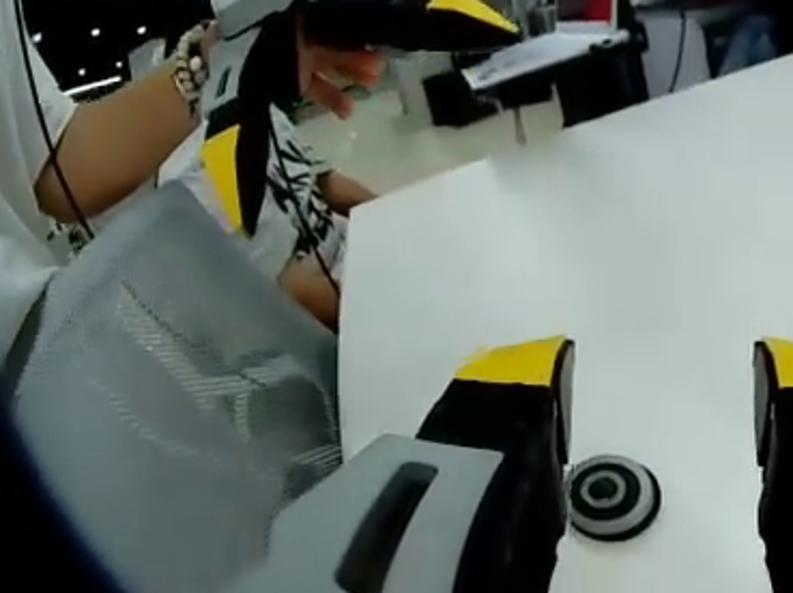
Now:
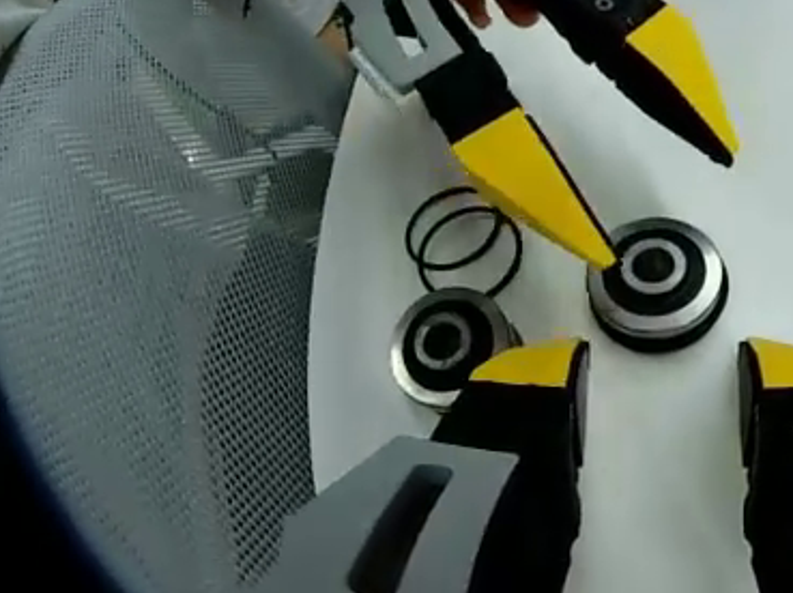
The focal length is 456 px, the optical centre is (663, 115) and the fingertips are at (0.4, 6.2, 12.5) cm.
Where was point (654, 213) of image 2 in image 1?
[599, 451]
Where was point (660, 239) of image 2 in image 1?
[606, 471]
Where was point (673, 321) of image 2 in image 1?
[623, 522]
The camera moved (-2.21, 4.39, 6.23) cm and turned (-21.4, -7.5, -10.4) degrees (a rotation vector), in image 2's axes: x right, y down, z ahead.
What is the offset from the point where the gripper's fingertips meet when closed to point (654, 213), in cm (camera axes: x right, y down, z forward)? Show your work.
In image 1: (599, 451)
Lens distortion: too large to triangulate
Depth by eye ≈ 16.8 cm
Right of the camera = (x - centre x) * depth / focal length = (654 - 663) * 16.8 / 456 = -0.3 cm
Down from the camera = (y - centre y) * depth / focal length = (213 - 115) * 16.8 / 456 = 3.6 cm
Offset = (right, down, depth) - fingertips = (-0.3, 3.6, 16.8) - (0.4, 6.2, 12.5) = (-0.7, -2.6, 4.3) cm
If I closed now, would that point be between the fingertips? no
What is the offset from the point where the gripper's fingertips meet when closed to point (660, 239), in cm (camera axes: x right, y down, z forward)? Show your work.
In image 1: (606, 471)
Lens distortion: too large to triangulate
Depth by eye ≈ 13.6 cm
Right of the camera = (x - centre x) * depth / focal length = (660 - 663) * 13.6 / 456 = -0.1 cm
Down from the camera = (y - centre y) * depth / focal length = (239 - 115) * 13.6 / 456 = 3.7 cm
Offset = (right, down, depth) - fingertips = (-0.1, 3.7, 13.6) - (0.4, 6.2, 12.5) = (-0.5, -2.5, 1.1) cm
If I closed now, would that point be between the fingertips? no
